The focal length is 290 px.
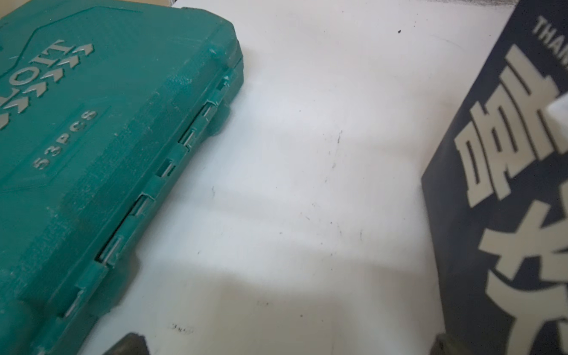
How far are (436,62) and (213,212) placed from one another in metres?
0.226

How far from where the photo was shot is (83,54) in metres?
0.192

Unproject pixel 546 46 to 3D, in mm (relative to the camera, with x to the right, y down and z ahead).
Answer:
(83, -39, 91)

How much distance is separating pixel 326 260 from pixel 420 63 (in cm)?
19.5

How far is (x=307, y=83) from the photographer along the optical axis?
0.248m

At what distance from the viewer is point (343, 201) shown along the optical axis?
0.181 m

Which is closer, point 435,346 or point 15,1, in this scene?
point 435,346

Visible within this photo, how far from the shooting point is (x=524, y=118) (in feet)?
0.317

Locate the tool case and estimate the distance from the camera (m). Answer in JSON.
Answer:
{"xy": [56, 176], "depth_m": 0.134}

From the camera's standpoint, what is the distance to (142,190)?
151 mm

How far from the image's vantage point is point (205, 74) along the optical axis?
0.187 meters

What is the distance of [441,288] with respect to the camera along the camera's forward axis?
144 mm

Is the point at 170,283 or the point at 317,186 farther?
the point at 317,186

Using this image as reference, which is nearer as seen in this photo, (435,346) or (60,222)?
(435,346)

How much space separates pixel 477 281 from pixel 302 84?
0.188 m

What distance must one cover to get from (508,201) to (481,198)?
1.7 centimetres

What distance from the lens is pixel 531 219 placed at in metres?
0.089

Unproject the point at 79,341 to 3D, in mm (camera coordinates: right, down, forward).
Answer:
(-97, 73, 135)
